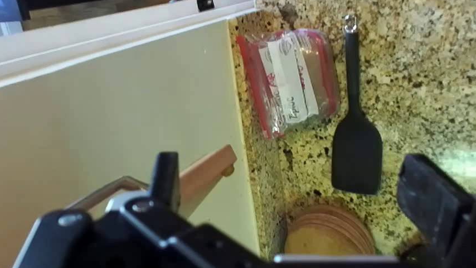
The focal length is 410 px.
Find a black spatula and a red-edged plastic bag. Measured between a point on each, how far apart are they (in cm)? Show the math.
Black spatula: at (357, 146), depth ≈ 78.7 cm
Red-edged plastic bag: at (287, 59), depth ≈ 73.4 cm
Difference in the image plane ≈ 21.2 cm
Depth difference = 78.7 - 73.4 = 5.3 cm
Distance = √(difference in the image plane² + depth difference²) = √(21.2² + 5.3²) = 21.9 cm
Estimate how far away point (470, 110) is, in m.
0.660
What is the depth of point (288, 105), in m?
0.760
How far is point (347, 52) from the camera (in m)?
0.728
